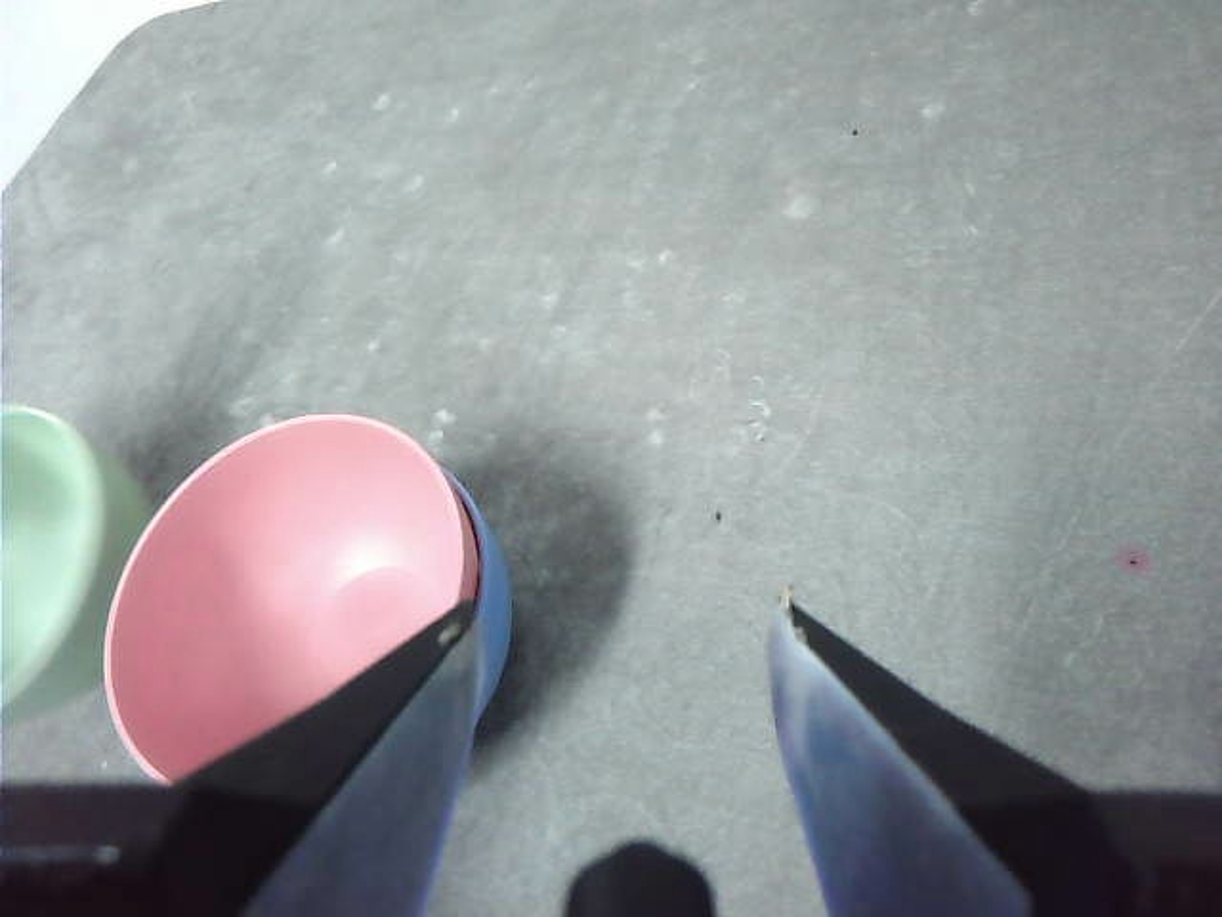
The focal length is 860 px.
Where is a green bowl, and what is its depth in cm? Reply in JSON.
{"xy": [58, 640], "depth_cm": 34.7}
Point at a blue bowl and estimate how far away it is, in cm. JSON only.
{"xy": [499, 612], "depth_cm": 34.9}
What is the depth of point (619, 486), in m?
0.410
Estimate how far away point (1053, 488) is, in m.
0.341
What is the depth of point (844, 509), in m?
0.366
